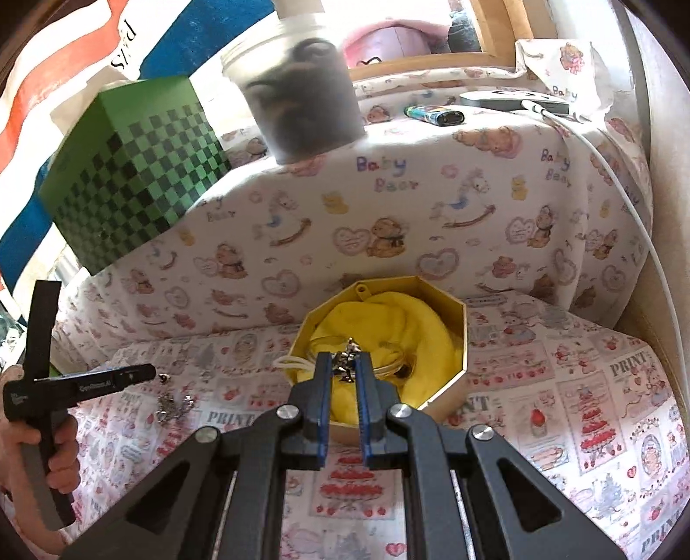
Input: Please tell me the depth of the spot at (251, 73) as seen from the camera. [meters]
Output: roughly 0.135 meters
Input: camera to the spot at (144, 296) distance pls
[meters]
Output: roughly 0.256 meters
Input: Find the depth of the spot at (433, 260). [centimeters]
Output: roughly 20.7 centimeters
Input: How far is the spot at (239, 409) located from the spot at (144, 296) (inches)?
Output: roughly 7.3 inches
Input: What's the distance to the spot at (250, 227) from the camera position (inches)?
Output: roughly 7.7 inches
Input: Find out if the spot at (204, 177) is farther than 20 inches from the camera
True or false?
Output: false
